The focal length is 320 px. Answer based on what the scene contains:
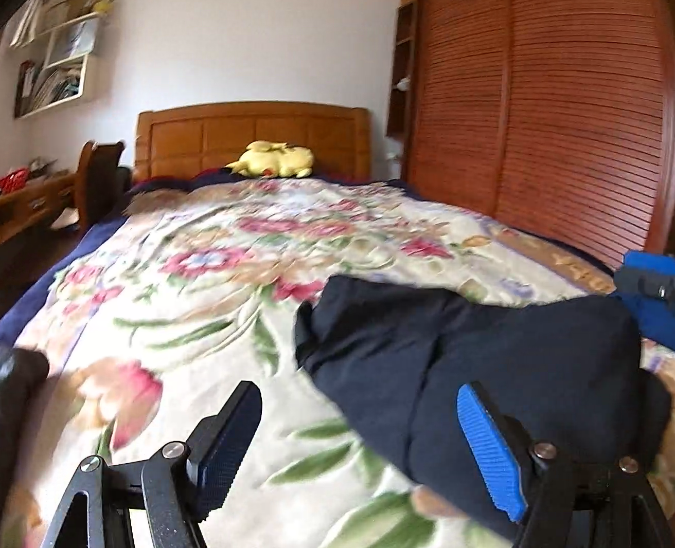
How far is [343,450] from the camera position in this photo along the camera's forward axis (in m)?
0.25

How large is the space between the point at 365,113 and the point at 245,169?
90.4 cm

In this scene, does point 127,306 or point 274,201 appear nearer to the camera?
point 127,306

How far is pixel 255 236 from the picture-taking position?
849 millimetres

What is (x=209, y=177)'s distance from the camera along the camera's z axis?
1.49m

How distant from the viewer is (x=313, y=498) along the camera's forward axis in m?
0.20

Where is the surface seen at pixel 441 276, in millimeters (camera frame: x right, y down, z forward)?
(210, 4, 623)

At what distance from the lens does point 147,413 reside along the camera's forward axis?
0.860 feet

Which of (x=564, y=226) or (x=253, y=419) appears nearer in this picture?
(x=253, y=419)

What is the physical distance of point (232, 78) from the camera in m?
1.61

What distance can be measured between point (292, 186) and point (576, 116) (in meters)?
1.29

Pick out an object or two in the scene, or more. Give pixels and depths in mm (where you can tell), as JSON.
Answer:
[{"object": "dark navy garment", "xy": [469, 351]}, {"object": "floral bedspread", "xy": [202, 290], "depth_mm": 526}]

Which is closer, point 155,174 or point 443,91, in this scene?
point 443,91

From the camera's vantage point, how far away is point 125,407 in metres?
0.26

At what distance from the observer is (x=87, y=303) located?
1.519 feet

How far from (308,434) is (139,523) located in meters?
0.18

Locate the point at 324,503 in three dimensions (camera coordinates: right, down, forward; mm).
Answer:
(-13, 174, 196)

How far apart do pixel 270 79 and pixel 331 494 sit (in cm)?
207.7
